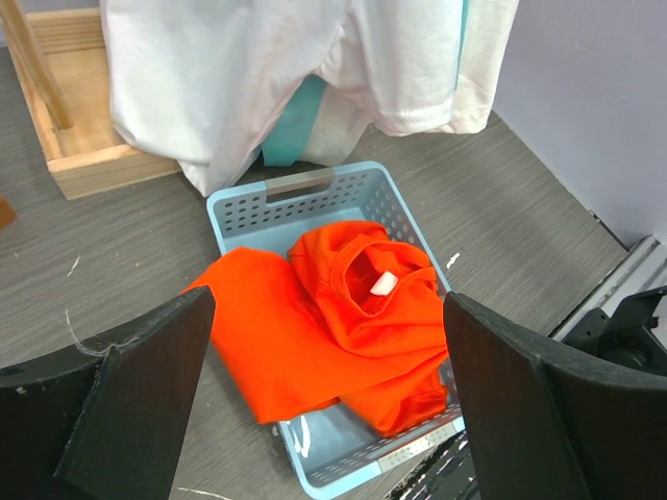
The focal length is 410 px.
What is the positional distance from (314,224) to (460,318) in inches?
15.47

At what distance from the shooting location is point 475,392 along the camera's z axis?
11.6 centimetres

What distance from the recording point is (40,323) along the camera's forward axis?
394mm

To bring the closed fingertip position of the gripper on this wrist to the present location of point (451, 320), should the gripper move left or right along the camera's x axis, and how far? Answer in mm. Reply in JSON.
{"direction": "right", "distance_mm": 43}

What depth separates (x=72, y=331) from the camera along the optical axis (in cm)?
39.8

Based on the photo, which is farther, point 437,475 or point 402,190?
point 402,190

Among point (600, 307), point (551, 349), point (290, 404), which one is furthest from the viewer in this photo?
point (600, 307)

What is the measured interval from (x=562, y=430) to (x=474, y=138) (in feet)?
2.167

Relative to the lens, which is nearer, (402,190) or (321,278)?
(321,278)

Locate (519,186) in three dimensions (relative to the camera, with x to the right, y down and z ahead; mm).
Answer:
(293, -102, 643)

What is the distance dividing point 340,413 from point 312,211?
23.4cm

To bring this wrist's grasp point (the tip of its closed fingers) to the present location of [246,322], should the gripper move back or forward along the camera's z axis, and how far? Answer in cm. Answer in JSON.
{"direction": "forward", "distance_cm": 18.1}

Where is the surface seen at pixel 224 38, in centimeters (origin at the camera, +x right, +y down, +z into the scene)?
(-10.4, -20.4, 38.6)

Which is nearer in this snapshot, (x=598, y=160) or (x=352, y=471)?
(x=352, y=471)

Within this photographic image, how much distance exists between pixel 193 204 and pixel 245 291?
195mm

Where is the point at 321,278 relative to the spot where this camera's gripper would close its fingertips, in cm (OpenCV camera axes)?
(-0.8, 0.6, 19.5)

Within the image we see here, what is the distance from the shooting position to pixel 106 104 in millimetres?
513

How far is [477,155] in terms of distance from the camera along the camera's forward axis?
0.650 metres

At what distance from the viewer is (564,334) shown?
1.750 feet

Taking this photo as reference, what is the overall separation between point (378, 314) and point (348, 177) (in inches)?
7.12

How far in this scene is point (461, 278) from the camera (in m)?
0.539

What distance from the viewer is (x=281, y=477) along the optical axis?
38.8cm

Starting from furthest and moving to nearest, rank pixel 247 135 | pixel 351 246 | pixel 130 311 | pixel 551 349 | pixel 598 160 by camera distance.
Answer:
1. pixel 598 160
2. pixel 130 311
3. pixel 247 135
4. pixel 351 246
5. pixel 551 349

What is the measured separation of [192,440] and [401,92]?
355 millimetres

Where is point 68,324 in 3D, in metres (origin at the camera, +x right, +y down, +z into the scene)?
(-0.263, 0.072, 0.401)

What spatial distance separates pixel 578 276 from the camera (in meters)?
0.593

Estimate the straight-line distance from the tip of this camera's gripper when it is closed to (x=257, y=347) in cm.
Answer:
19.2
